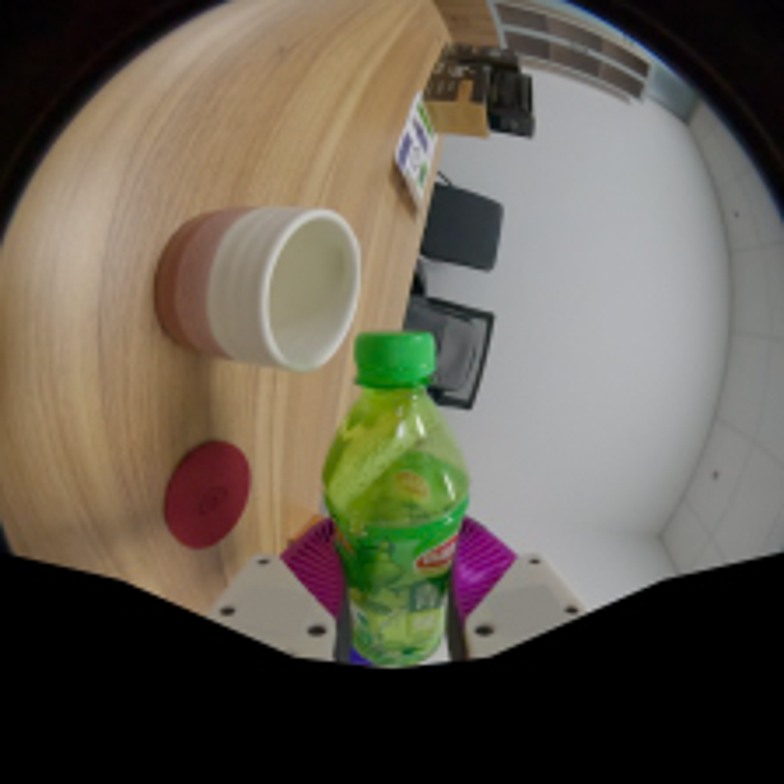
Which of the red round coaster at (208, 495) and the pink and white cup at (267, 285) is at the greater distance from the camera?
red round coaster
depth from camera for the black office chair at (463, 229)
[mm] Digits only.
1171
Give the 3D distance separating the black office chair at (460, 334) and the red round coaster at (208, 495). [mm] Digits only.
993
